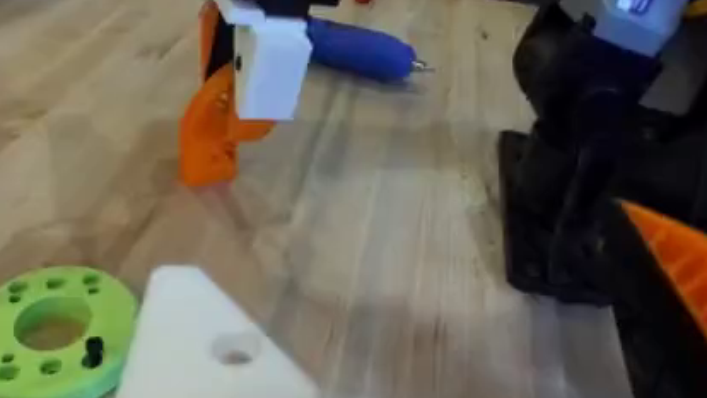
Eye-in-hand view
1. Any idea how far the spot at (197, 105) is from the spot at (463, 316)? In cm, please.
22.8 centimetres
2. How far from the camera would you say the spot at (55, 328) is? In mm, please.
334 millimetres
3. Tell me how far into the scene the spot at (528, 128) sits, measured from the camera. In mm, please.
604 millimetres
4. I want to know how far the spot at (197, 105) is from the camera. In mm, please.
428 millimetres
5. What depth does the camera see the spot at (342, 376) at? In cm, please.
34.4 centimetres
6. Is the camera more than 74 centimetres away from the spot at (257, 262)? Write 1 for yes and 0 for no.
0
